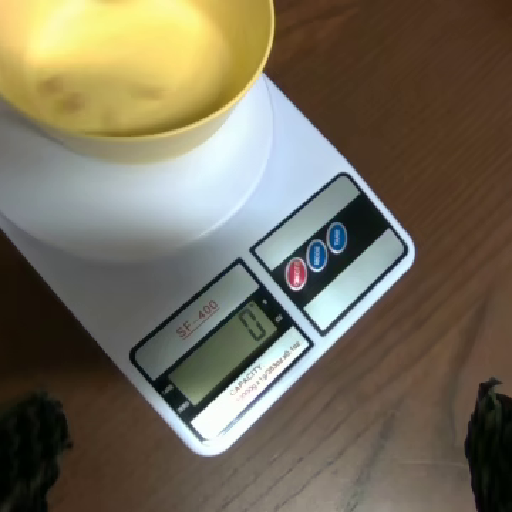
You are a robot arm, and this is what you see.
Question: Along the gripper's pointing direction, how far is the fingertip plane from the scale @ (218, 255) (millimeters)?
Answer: About 125 mm, forward only.

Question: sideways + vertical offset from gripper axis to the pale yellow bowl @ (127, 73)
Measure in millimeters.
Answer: 66 mm left and 55 mm up, roughly.

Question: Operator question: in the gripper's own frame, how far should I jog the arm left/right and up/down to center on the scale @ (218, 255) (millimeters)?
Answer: The gripper should go 25 mm left and 23 mm down.

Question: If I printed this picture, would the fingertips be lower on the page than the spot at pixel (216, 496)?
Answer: No.

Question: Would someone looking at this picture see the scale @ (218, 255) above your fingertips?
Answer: Yes.

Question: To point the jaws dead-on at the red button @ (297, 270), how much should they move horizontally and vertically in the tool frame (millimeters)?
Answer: Go 13 mm right and 33 mm down.

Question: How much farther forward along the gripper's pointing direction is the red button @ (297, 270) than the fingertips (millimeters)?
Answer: Approximately 129 mm.

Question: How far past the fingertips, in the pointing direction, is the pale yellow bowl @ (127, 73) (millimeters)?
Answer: Still 157 mm.

